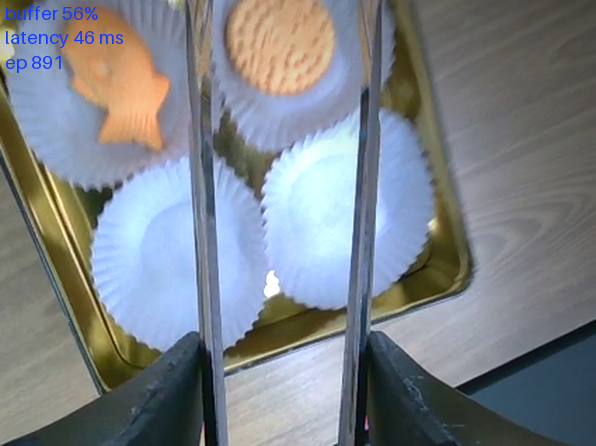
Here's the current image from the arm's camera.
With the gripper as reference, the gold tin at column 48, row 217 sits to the left.
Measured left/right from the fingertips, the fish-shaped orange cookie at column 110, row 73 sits 0.074 metres to the left.
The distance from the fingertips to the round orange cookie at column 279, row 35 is 0.156 metres.
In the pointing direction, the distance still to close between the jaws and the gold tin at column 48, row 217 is 0.085 metres.
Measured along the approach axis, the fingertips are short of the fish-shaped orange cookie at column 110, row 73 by 0.132 metres.
